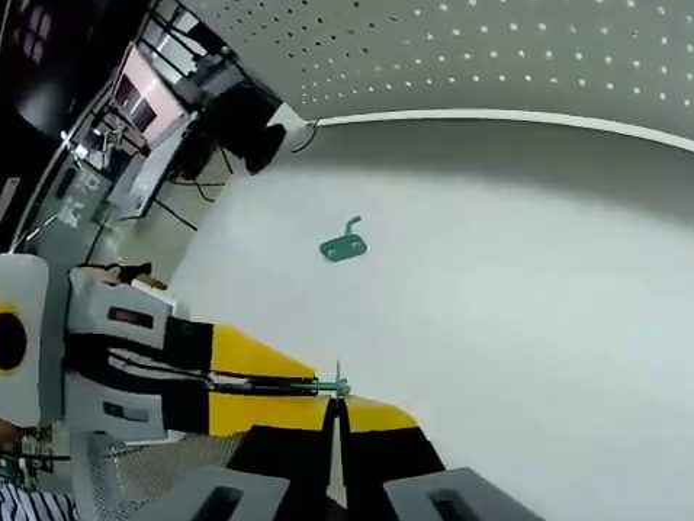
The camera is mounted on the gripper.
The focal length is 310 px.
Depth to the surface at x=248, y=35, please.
0.295 m
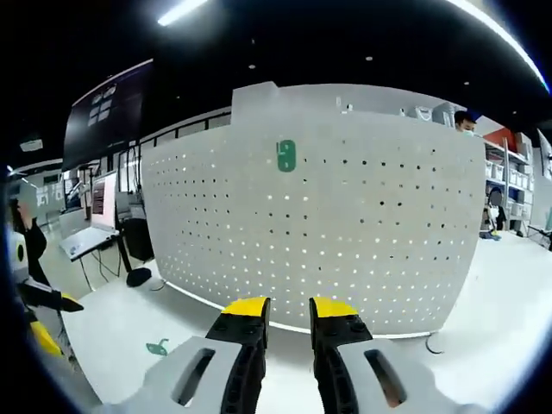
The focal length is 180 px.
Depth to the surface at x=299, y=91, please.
2.451 m
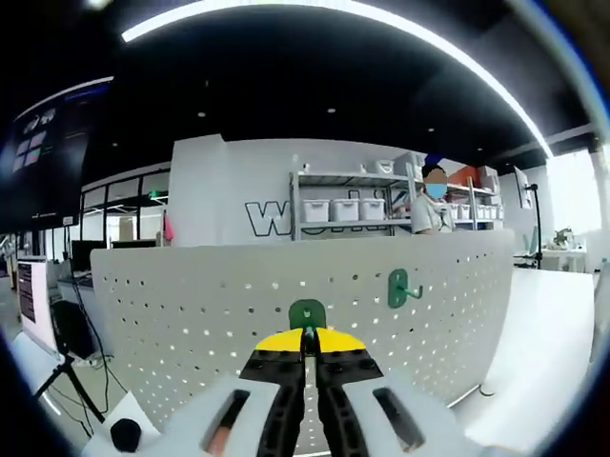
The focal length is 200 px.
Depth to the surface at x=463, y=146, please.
2.657 m
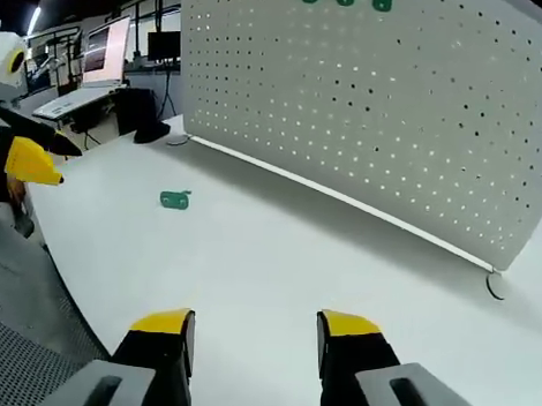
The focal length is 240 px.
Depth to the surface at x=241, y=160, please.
0.465 m
